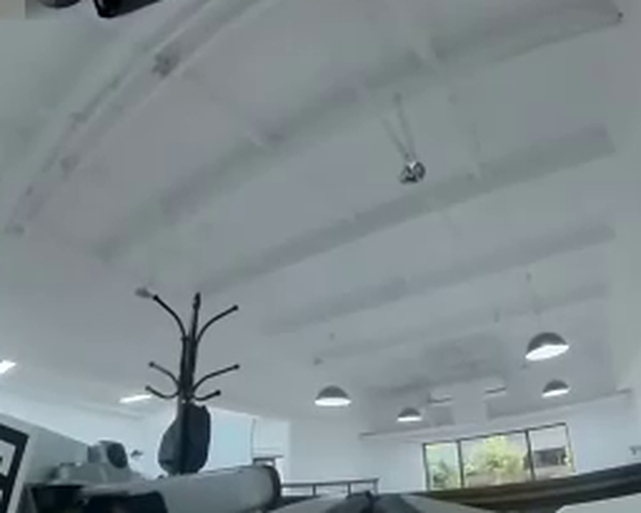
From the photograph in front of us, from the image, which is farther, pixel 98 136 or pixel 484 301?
pixel 484 301

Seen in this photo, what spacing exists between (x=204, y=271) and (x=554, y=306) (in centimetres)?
593.2

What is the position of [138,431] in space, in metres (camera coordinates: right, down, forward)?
(-4.326, 3.956, 7.908)

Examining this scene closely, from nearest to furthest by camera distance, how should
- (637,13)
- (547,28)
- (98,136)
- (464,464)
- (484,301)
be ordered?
(637,13) → (547,28) → (98,136) → (484,301) → (464,464)

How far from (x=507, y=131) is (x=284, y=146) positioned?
7.267 ft

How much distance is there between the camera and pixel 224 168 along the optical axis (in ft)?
13.181

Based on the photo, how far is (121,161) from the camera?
12.577ft

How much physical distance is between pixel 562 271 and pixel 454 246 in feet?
6.342

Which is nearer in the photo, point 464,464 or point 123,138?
point 123,138

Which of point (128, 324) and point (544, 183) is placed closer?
point (544, 183)

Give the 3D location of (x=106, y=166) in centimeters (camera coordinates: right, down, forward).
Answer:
(-230.7, -99.8, 386.5)

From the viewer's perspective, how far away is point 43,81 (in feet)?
9.215

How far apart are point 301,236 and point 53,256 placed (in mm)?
3524

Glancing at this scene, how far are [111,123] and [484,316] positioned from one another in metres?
6.150

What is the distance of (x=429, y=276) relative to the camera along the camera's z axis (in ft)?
18.198

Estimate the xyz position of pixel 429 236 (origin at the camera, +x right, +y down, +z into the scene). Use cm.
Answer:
(142.1, -28.0, 483.3)

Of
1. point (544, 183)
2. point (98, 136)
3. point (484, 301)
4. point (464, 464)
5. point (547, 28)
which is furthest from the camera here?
point (464, 464)

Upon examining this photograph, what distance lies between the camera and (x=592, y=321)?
6134mm

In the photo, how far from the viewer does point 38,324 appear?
6.097 metres

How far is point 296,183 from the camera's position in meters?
4.211

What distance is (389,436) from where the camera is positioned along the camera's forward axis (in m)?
7.903

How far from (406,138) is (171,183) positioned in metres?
2.584

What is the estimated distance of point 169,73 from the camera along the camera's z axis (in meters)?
2.806
